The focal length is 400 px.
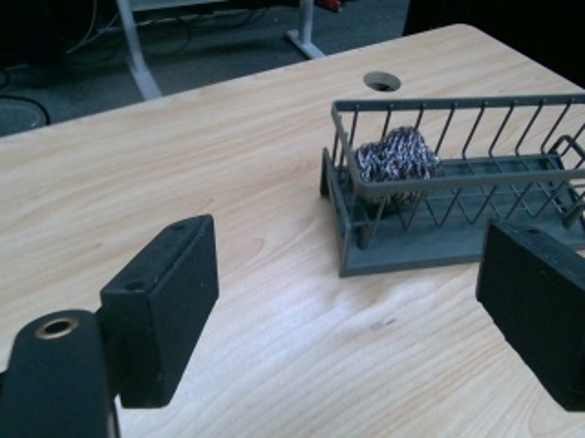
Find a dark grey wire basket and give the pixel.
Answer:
[489, 168]

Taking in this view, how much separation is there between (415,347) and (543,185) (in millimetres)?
194

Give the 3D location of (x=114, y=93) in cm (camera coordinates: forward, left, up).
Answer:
(155.5, 68.4, 48.2)

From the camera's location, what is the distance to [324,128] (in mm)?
442

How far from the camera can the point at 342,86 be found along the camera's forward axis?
497 millimetres

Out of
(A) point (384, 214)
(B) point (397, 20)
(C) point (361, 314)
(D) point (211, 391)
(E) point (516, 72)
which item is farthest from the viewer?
(B) point (397, 20)

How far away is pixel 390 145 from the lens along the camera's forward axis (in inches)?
10.82

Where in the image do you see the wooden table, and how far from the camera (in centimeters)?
(106, 183), 37.2 centimeters

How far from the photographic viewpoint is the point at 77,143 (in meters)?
0.405

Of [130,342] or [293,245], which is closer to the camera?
[130,342]

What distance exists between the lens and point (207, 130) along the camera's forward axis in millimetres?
429

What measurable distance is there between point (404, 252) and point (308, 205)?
9.9 centimetres

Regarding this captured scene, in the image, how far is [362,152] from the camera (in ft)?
0.934

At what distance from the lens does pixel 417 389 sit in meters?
0.264

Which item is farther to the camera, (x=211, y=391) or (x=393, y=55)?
(x=393, y=55)

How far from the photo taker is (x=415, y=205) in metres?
0.286

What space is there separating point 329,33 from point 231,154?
186.1cm

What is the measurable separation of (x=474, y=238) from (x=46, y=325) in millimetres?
324

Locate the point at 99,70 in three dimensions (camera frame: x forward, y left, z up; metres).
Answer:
(1.659, 0.790, 0.612)
